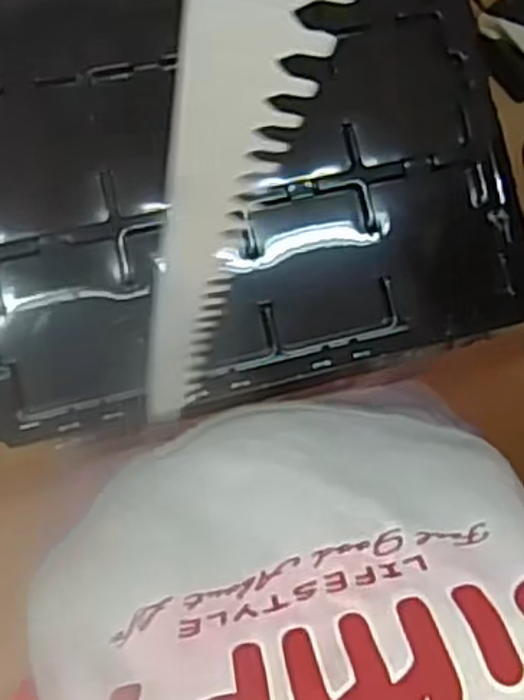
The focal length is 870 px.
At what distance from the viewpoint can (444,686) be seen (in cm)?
27.1

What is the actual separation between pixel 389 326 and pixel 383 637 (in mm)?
306

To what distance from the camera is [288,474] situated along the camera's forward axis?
1.463ft

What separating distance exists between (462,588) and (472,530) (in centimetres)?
5.0

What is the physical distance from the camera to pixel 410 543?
0.346 m

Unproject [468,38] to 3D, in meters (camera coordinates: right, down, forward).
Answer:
(0.143, -0.217, 0.581)

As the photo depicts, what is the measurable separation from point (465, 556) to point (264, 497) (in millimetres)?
121

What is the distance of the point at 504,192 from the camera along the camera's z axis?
0.581m

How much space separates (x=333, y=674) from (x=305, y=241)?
336 mm

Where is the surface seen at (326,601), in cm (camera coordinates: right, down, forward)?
(2.3, 8.7, 32.1)

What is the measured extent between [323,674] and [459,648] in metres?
0.043

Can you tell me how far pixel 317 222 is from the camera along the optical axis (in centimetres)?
57.2

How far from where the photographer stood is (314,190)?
56.9 cm

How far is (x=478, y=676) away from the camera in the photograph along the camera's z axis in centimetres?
27.0

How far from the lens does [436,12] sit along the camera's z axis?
56.8 centimetres

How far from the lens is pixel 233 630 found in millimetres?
317

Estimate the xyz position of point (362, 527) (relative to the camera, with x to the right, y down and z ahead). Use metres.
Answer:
(0.041, 0.070, 0.364)
